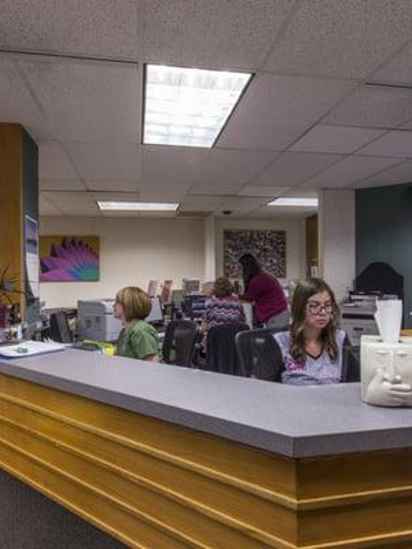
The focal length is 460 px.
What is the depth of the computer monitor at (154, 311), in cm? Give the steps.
Edges: (158, 298), (152, 324)
Physical span ≈ 35.8 cm
Apparent span = √((158 − 152)² + (324 − 298)²) = 27 px
Depth = focal length × physical span / apparent span = 460 × 35.8 / 27 = 609.9 cm
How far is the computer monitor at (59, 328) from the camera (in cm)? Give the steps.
Edges: (61, 310), (61, 342)
Physical span ≈ 28.4 cm
Apparent span = 342 − 310 = 32 px
Depth = focal length × physical span / apparent span = 460 × 28.4 / 32 = 408.2 cm
